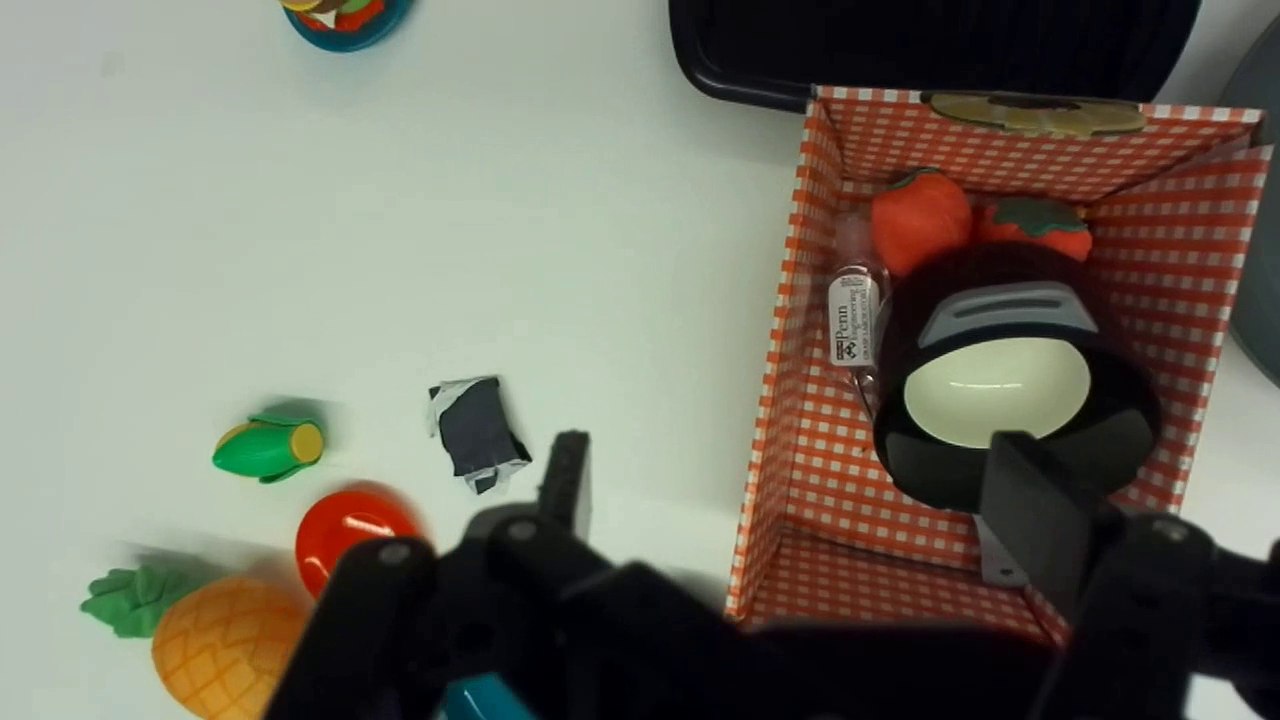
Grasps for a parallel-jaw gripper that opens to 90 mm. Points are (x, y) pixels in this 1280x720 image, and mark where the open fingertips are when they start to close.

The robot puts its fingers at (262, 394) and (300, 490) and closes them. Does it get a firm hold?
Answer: Yes

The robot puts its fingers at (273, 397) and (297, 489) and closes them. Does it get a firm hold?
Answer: Yes

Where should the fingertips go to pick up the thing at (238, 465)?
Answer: [[263, 396], [297, 489]]

